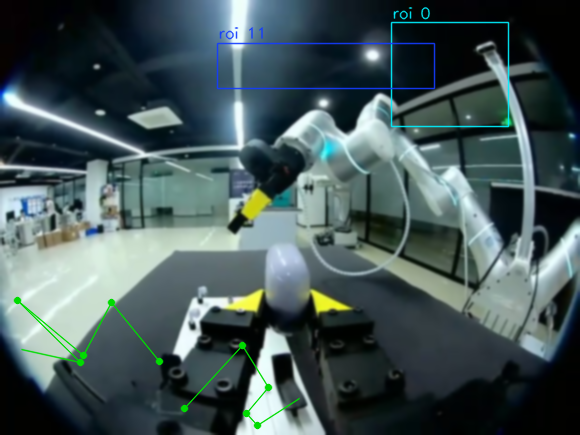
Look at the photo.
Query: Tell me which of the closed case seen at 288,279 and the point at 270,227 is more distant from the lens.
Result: the point at 270,227
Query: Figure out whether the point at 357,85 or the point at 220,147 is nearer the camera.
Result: the point at 357,85
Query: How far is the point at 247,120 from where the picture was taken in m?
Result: 3.74 meters
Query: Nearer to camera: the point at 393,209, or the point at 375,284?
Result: the point at 375,284
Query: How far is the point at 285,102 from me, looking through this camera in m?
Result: 3.09 meters
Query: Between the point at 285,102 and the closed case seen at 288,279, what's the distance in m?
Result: 3.74 meters
